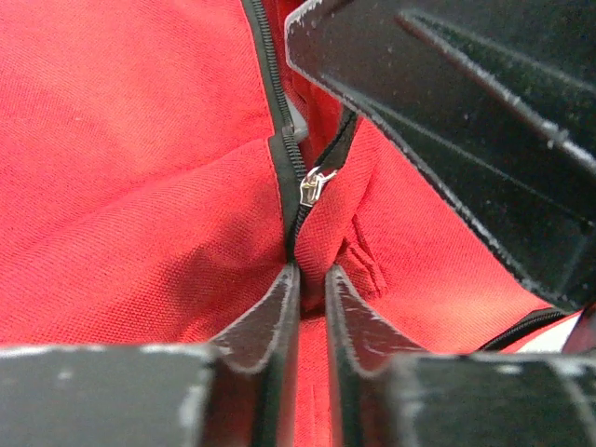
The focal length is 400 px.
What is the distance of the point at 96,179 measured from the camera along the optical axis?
168 mm

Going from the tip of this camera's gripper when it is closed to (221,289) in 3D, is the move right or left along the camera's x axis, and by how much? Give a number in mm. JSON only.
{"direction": "left", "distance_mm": 36}

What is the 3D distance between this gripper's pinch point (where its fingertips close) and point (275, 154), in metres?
0.053

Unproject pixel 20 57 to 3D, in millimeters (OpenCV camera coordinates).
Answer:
(-117, -70, 175)

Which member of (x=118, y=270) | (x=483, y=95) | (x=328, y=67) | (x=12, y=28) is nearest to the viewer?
(x=483, y=95)

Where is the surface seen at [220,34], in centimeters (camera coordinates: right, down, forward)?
(-3.7, -9.1, 19.6)

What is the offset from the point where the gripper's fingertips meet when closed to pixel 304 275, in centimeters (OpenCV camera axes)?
(-0.4, 0.0, 0.2)

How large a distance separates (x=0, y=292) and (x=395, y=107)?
15.3 centimetres

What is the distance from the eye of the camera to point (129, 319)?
151 mm

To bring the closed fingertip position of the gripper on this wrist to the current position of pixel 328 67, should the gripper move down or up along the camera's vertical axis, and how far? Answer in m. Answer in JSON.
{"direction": "up", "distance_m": 0.053}

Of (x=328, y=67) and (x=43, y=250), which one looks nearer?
(x=328, y=67)

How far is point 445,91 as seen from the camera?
0.068 meters

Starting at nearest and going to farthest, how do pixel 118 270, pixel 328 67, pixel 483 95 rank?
pixel 483 95 → pixel 328 67 → pixel 118 270

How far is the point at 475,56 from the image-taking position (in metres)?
0.059

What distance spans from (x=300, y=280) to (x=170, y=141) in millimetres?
86

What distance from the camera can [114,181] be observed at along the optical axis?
0.169 m

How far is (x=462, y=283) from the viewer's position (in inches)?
6.51

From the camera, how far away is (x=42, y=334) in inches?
5.71

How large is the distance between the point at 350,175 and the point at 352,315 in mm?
72

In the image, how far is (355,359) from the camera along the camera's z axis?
0.068 m

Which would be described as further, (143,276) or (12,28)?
(12,28)

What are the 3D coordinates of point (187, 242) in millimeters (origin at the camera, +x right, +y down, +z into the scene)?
(-42, 7, 156)

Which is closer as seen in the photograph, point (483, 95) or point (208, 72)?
point (483, 95)

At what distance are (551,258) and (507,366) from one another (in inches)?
1.51

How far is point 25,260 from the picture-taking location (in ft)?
0.505

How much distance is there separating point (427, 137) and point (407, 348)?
0.134 ft
